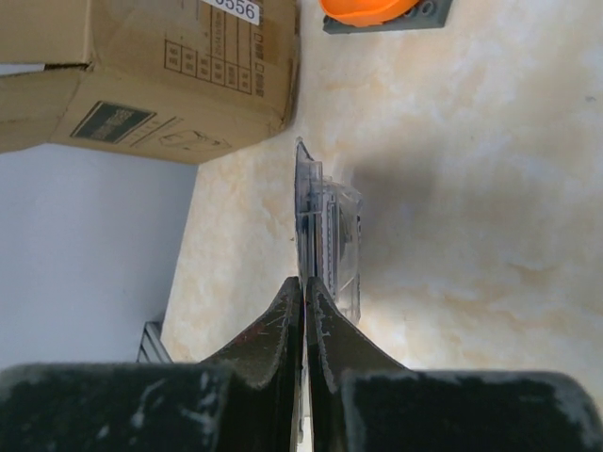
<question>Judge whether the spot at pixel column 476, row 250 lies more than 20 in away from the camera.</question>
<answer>no</answer>
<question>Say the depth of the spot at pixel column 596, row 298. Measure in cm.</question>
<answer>18.6 cm</answer>
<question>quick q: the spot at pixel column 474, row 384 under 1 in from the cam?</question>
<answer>no</answer>
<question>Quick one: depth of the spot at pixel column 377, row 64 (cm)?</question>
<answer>31.9 cm</answer>
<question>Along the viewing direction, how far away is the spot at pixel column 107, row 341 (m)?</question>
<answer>0.646 m</answer>
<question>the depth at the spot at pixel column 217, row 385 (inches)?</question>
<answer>1.6 in</answer>
